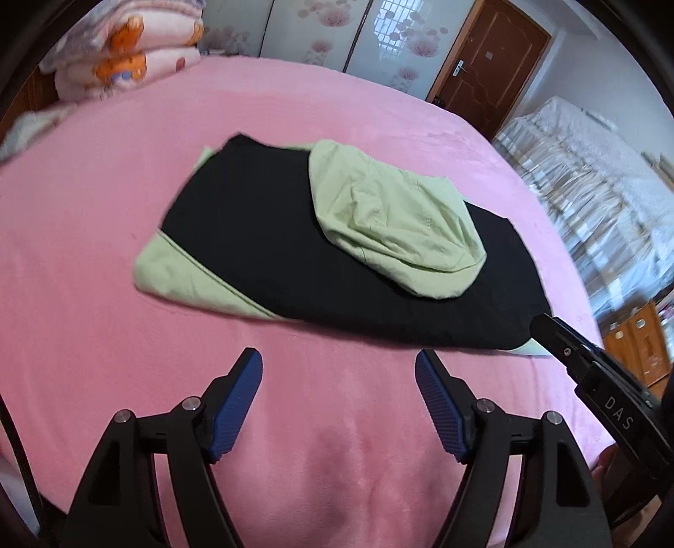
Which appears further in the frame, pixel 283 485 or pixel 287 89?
pixel 287 89

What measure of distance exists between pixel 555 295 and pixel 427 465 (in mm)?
456

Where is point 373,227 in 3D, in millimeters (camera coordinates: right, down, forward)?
(45, -66, 305)

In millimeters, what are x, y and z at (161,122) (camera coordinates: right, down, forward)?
(-421, -388, 428)

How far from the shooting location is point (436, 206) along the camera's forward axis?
38.2 centimetres

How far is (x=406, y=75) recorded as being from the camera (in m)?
1.46

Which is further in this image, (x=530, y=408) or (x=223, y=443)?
(x=530, y=408)

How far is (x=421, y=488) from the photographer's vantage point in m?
0.17

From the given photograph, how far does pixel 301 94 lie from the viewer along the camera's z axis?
2.278 ft

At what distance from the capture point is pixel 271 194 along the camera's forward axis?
318mm

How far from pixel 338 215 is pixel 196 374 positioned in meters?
0.24

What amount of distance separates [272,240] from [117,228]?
0.23m

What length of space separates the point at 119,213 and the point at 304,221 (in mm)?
276

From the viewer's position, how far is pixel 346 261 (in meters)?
0.29

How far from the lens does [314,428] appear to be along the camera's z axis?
0.630 feet

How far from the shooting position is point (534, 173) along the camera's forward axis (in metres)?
1.10

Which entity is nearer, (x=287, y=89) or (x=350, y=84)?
(x=287, y=89)

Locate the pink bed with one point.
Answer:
(105, 252)
